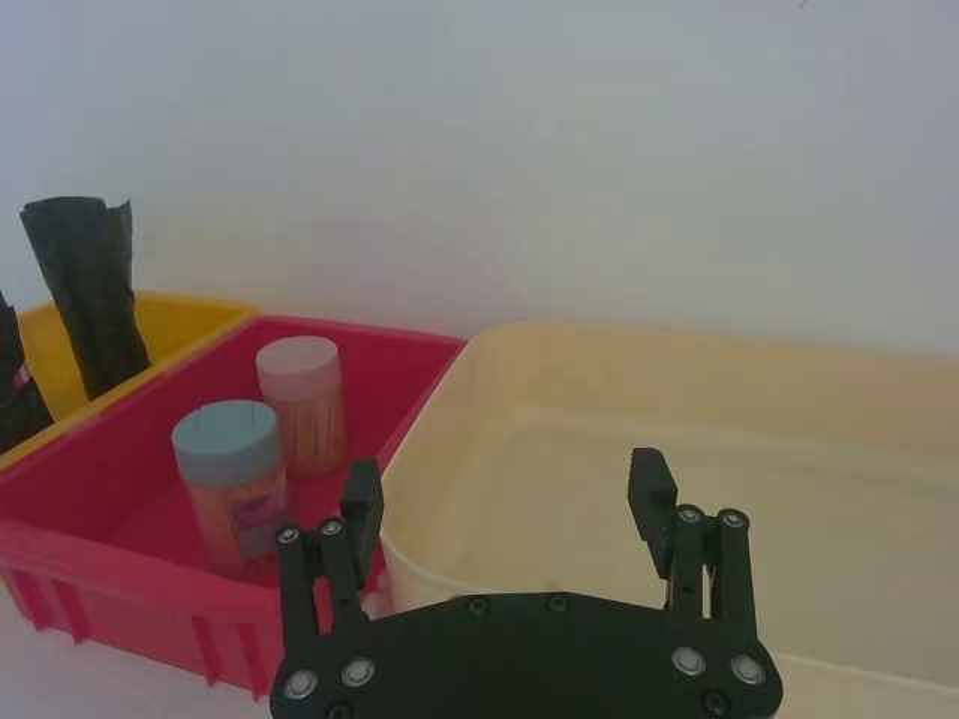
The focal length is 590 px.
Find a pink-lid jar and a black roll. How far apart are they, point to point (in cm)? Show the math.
Pink-lid jar: at (297, 402), depth: about 35.2 cm
Black roll: at (87, 291), depth: about 38.2 cm
Offset in the image plane: about 16.4 cm
Depth offset = 38.2 - 35.2 = 3.0 cm
Total distance = sqrt(offset in the image plane^2 + depth offset^2) = sqrt(16.4^2 + 3.0^2) = 16.7 cm
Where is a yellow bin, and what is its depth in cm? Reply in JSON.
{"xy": [188, 318], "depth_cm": 47.2}
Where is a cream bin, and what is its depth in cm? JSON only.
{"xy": [675, 343], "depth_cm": 38.4}
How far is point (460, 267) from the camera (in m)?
0.433
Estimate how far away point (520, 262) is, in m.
0.415
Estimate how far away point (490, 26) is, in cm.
34.7
